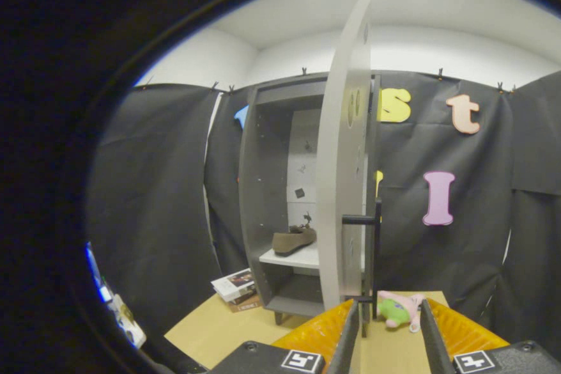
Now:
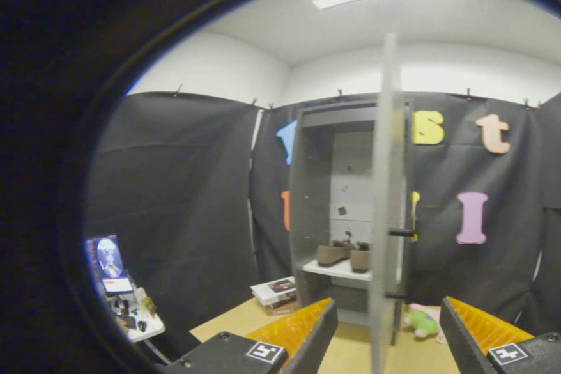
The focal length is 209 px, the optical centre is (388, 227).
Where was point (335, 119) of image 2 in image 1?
[291, 94]
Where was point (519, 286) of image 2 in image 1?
[488, 268]
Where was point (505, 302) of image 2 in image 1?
[474, 285]
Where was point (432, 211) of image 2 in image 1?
[397, 191]
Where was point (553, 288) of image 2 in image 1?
[525, 270]
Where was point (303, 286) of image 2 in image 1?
[262, 278]
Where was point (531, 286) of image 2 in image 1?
[501, 269]
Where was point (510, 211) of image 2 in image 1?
[478, 193]
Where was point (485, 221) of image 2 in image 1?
[452, 202]
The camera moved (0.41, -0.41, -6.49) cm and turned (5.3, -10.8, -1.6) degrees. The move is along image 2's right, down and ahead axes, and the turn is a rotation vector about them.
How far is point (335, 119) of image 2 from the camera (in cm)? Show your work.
Same point in image 1: (291, 94)
Lens distortion: too large to triangulate
Estimated depth ≈ 57.6 cm
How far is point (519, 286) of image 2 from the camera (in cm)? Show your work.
Same point in image 1: (488, 268)
Lens distortion: too large to triangulate
Estimated depth ≈ 101.9 cm
